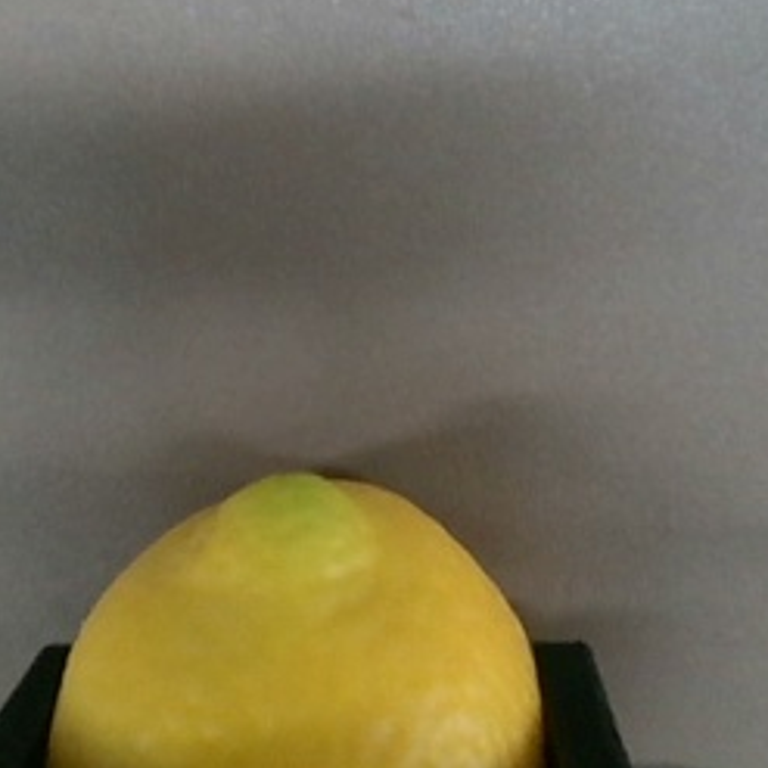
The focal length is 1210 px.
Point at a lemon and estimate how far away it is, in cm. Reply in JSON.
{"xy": [300, 738], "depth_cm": 11.7}
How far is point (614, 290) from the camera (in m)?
0.161
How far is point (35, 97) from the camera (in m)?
0.161
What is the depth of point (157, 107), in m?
0.160
